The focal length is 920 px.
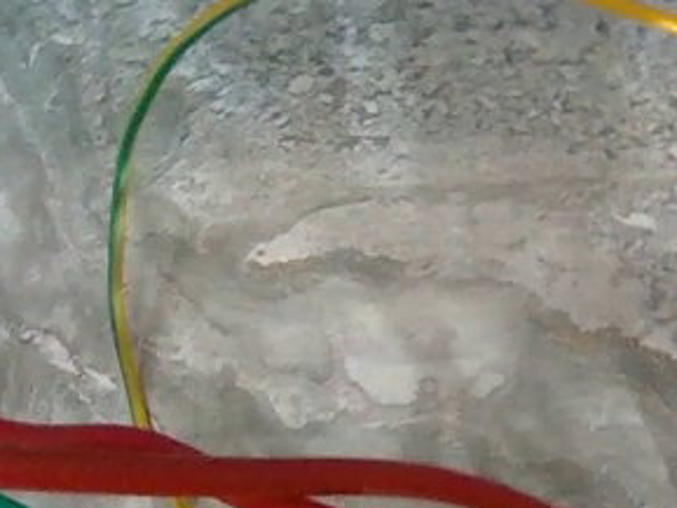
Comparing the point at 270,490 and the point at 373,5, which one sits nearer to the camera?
the point at 270,490

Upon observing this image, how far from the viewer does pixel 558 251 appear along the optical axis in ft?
0.361

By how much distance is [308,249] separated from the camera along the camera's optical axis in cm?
12.4

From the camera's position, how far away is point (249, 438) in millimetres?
126

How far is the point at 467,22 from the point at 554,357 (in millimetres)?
44

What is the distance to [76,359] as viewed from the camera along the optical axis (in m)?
0.137

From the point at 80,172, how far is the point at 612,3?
0.255 feet

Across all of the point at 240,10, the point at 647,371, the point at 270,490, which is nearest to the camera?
the point at 270,490

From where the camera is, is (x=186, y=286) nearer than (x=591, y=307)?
No

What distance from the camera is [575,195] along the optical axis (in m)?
0.110

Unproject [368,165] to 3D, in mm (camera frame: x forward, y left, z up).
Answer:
(121, -4, 11)

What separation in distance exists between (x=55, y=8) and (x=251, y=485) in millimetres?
91

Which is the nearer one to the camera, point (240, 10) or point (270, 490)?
point (270, 490)

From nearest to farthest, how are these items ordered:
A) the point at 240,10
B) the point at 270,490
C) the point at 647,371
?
the point at 270,490
the point at 647,371
the point at 240,10

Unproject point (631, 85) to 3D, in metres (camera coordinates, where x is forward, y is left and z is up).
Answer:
(0.108, -0.035, 0.020)

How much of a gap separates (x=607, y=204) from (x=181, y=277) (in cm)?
5.9

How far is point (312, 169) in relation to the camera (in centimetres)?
12.4

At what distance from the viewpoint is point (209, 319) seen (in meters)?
0.129

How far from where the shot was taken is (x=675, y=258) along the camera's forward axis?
10.4 centimetres

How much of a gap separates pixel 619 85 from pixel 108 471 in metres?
0.073

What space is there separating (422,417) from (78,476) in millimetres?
55

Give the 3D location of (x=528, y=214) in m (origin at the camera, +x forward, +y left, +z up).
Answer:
(0.112, -0.024, 0.005)

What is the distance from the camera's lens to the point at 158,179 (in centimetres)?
13.3
